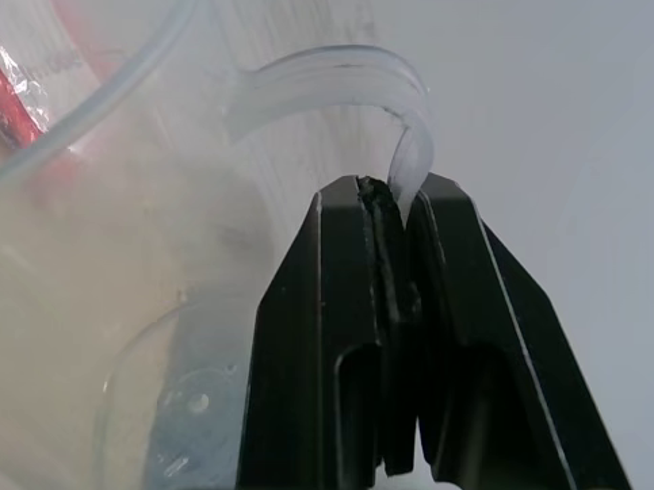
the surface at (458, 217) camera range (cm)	7.0
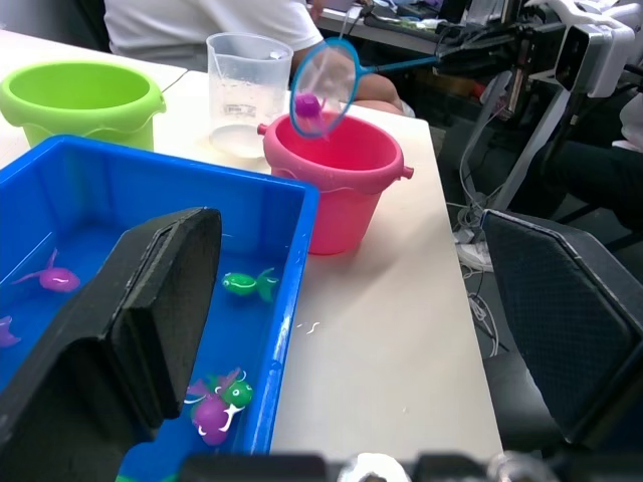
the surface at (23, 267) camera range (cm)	25.0
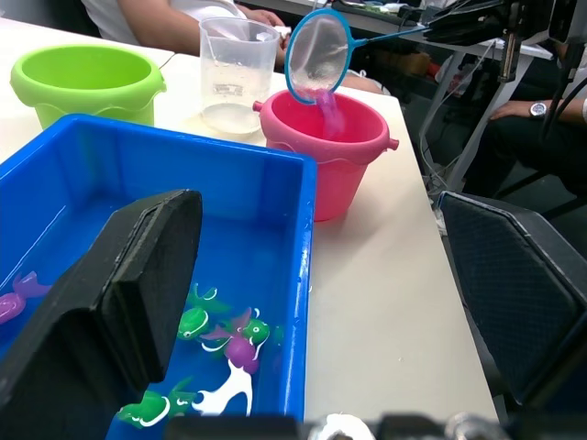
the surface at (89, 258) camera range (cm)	6.1
